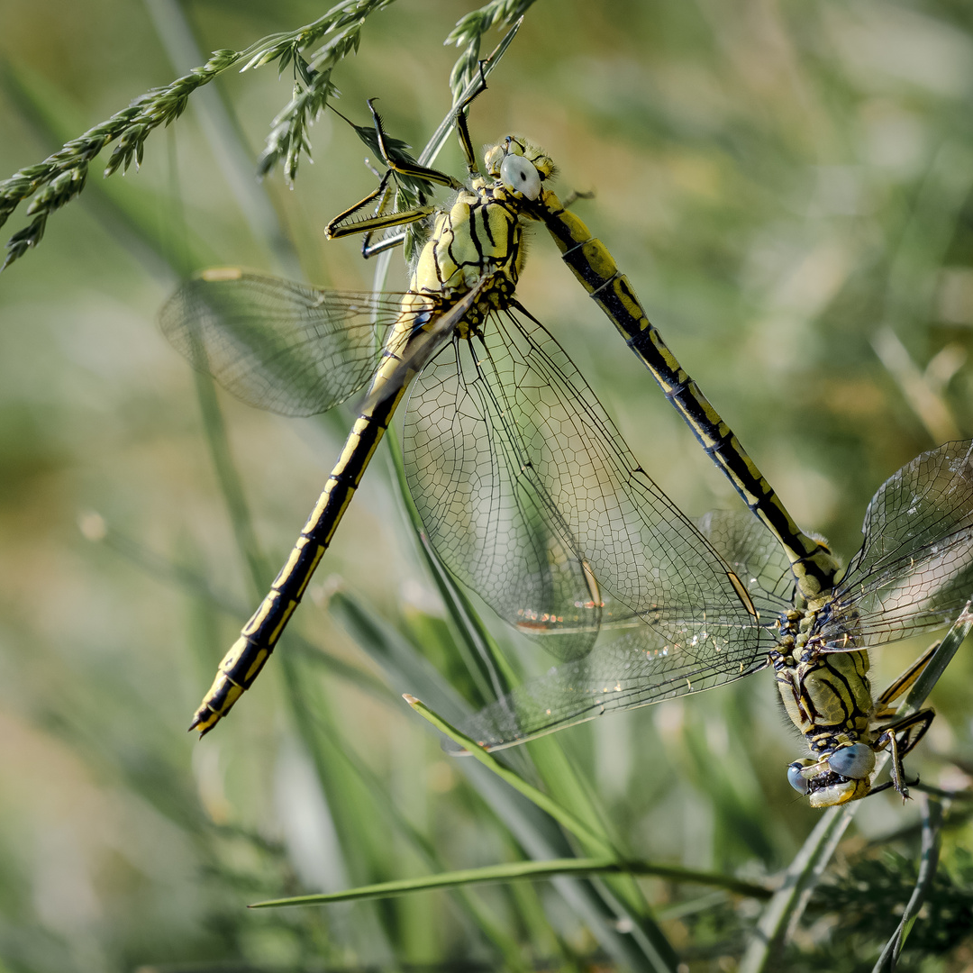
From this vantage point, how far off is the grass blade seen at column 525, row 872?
about 9.0 cm

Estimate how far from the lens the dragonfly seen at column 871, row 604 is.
about 10.3 cm

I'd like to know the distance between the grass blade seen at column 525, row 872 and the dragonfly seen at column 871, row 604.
about 3.9 cm

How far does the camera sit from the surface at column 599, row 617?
about 11.0 cm

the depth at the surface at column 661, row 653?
about 10.5 cm

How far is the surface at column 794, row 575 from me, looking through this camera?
about 11.2 cm

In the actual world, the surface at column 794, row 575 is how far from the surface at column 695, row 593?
about 1.1 cm

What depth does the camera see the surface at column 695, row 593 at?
about 10.8 cm

